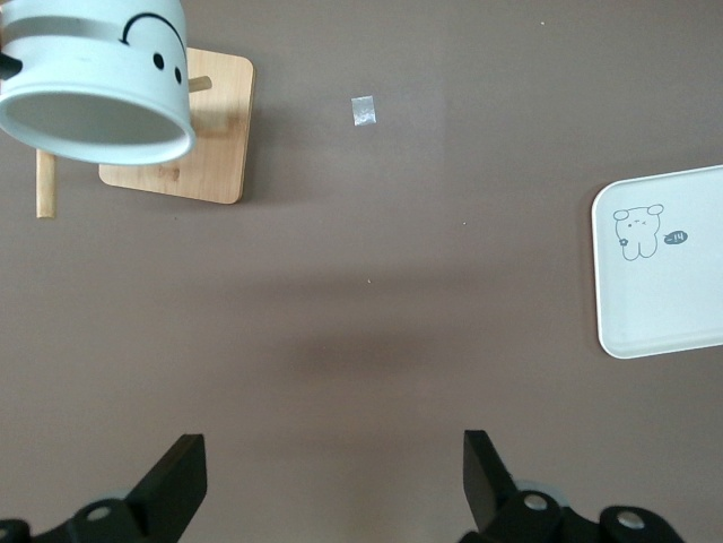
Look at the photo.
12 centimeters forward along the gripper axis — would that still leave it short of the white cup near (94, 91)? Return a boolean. false
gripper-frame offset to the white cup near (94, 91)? left 119 millimeters, then up 146 millimeters, then forward 56 millimeters
